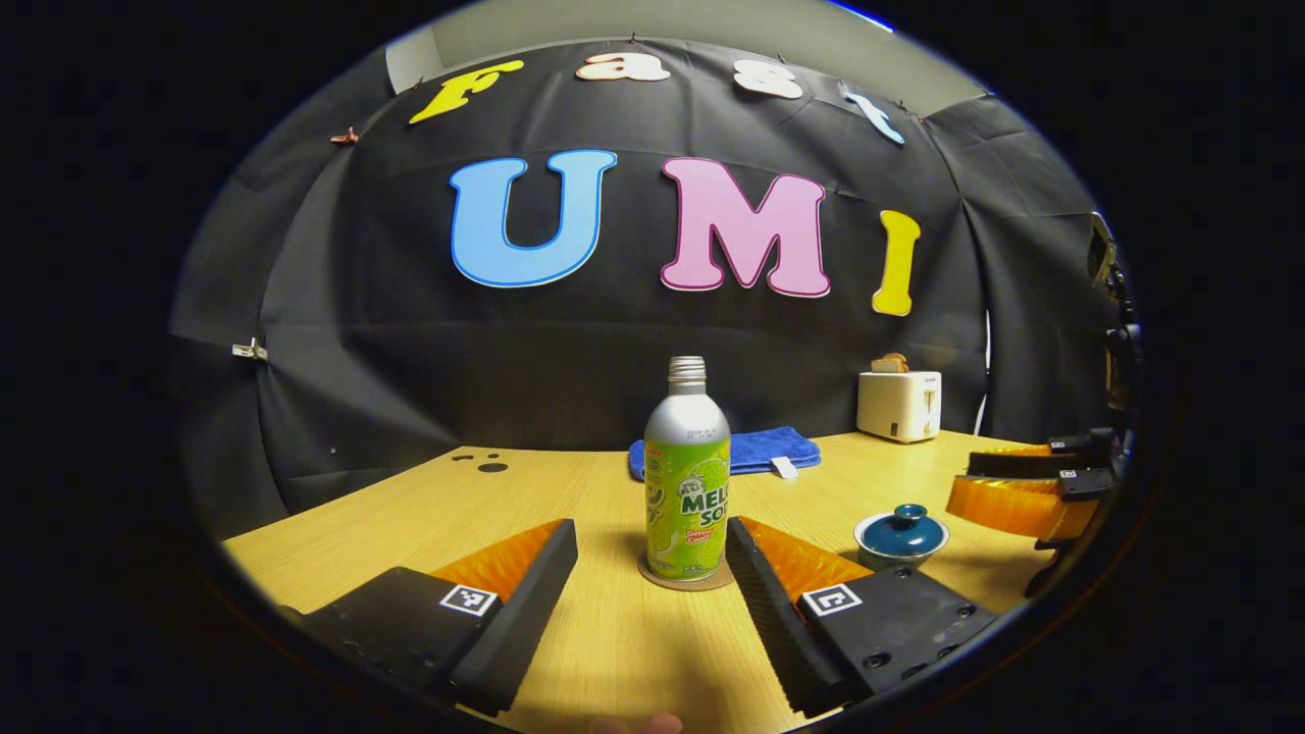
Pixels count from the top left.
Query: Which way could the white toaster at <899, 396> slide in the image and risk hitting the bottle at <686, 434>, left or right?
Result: left
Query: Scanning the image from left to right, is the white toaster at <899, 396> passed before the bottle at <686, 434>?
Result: no
